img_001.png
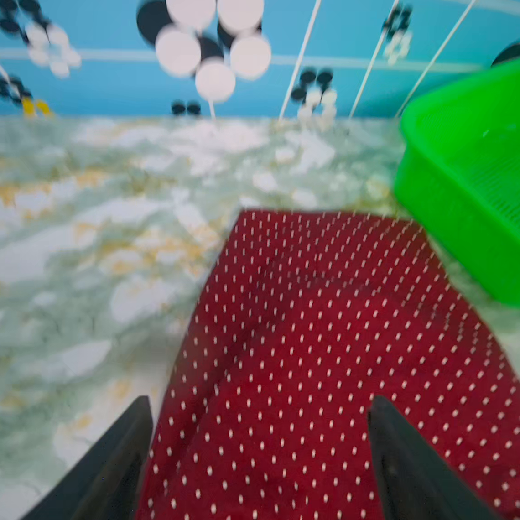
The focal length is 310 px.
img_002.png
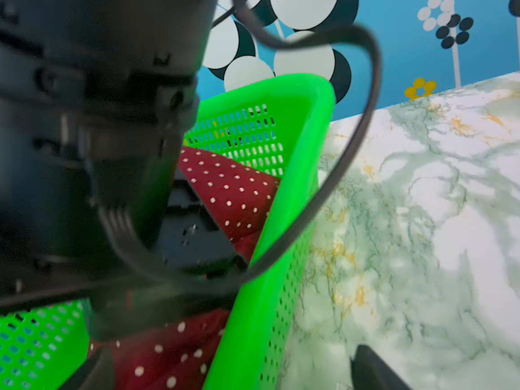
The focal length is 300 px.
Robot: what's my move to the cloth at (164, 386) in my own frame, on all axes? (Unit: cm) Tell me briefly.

2.8 centimetres to the left, 4.6 centimetres down and 2.2 centimetres forward to reach the cloth at (164, 386).

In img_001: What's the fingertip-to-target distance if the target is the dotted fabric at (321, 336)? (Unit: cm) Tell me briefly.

17.8 centimetres away.

